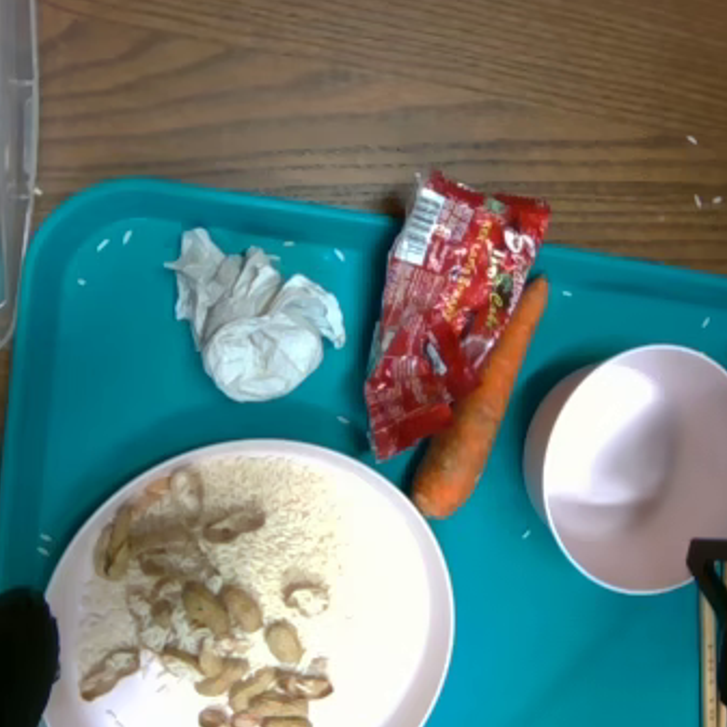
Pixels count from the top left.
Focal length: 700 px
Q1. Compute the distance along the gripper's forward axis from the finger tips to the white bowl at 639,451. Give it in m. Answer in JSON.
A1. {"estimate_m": 0.254}

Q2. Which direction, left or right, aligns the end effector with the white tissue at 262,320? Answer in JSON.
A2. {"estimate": "left"}

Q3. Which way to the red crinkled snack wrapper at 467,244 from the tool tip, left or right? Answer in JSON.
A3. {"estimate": "right"}

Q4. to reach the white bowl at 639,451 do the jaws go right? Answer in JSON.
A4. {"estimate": true}

